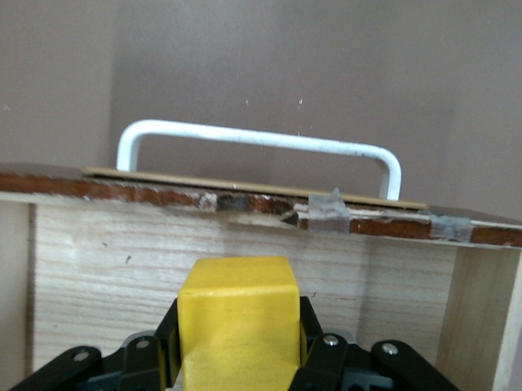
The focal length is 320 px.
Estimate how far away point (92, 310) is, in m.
0.220
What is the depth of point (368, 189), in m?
0.337
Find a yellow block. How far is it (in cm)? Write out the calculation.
Pixel: (237, 322)
Edge pixels: (178, 325), (300, 322)
Size in the image = sqrt((300 - 178)**2 + (325 - 322)**2) = 122 px
Real size ~ 4.9 cm
Depth = focal length * real size / size in the image = 320 * 4.9 / 122 = 12.9 cm
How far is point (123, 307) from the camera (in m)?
0.221
